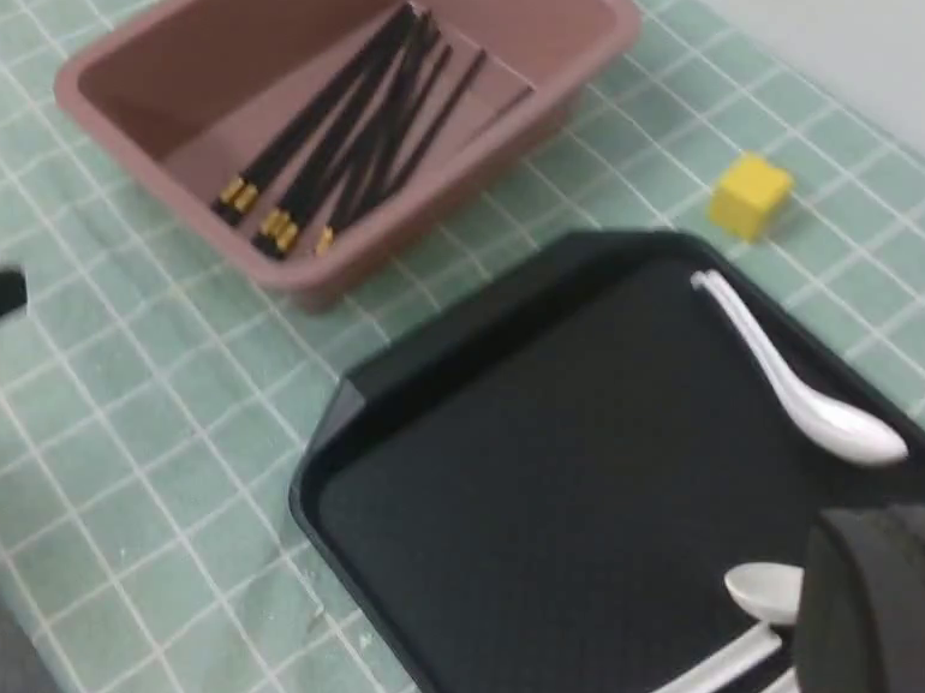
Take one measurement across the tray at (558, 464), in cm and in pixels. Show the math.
True size ~ 24.7 cm
Opposite edges: (629, 233), (725, 640)
Size in the image = sqrt((725 - 629)**2 + (640 - 233)**2) = 418 px
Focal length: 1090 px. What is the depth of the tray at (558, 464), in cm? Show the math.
Depth = focal length * true size / size in the image = 1090 * 24.7 / 418 = 64.4 cm
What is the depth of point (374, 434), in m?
0.613
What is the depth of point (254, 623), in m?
0.563
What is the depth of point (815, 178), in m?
0.711
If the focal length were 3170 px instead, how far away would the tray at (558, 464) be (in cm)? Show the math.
Depth = focal length * true size / size in the image = 3170 * 24.7 / 418 = 187.3 cm
